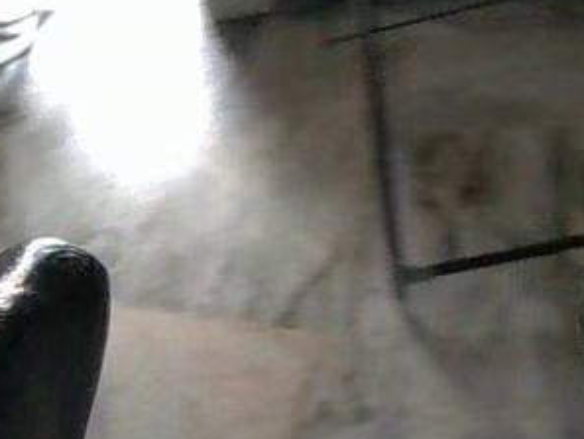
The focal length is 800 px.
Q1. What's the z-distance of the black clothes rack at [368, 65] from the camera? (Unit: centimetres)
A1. 86.0

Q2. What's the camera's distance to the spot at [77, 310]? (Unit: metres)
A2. 0.089

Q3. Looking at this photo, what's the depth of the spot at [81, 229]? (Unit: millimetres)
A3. 1122

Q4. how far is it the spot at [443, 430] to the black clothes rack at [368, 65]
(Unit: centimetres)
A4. 39.8

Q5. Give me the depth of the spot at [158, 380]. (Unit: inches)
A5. 36.2

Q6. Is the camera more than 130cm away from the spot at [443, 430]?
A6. no

